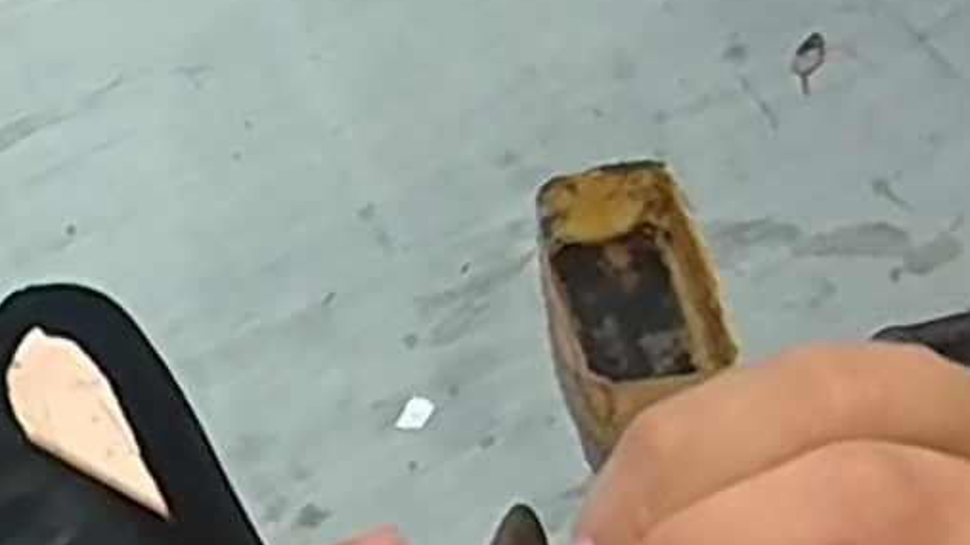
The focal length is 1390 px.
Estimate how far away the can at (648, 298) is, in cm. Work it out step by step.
Edges: (542, 185), (621, 438)
Real size ≈ 12.6 cm
Size in the image = √((621 - 542)² + (438 - 185)²) = 265 px
Distance from the camera = focal length · real size / size in the image = 1390 · 12.6 / 265 = 66.1 cm
